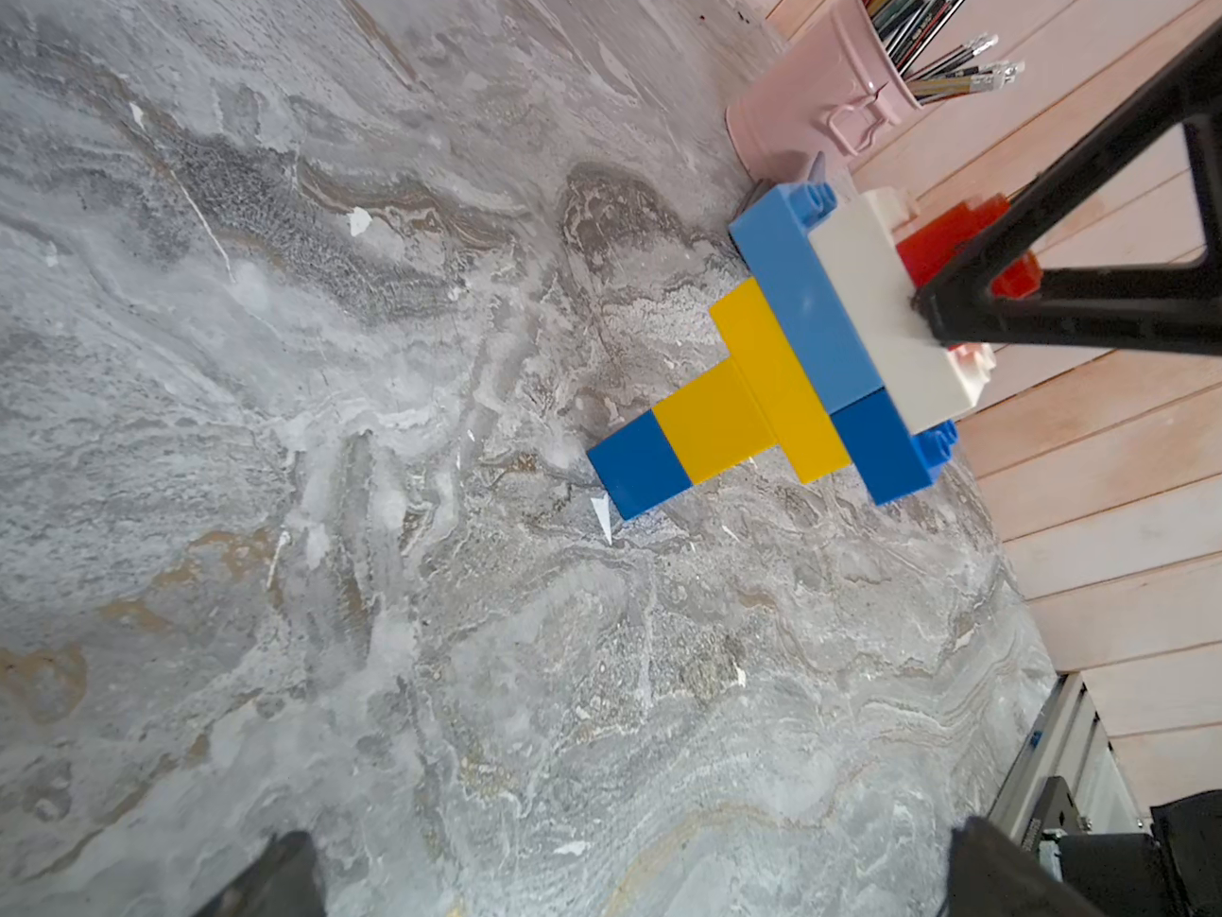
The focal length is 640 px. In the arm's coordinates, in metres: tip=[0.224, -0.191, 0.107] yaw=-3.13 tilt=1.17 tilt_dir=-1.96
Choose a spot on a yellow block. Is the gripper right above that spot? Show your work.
Yellow block: pixel (787, 369)
Where the gripper would land: (376, 871)
Error right in the image ≈ 0.059 m
Error up in the image ≈ 0.121 m
Image right, in the arm's axes = (cos(yaw), sin(yaw)) = (cos(-3.13), sin(-3.13)) = (-1.000, -0.012)
Image up, in the arm's axes = (-sin(yaw), cos(yaw)) = (0.012, -1.000)
Move = error right · image right + error up · image up = 0.059 · (-1.000, -0.012) + 0.121 · (0.012, -1.000) = (-0.058, -0.122) m
Goal = tip + move = (0.224, -0.191) + (-0.058, -0.122) = (0.166, -0.313) m
Length of the move = √((-0.058)² + (-0.122)²) = 0.135 m
Lined up (within 0.02 m)? 0.135 ≥ 0.02, so no
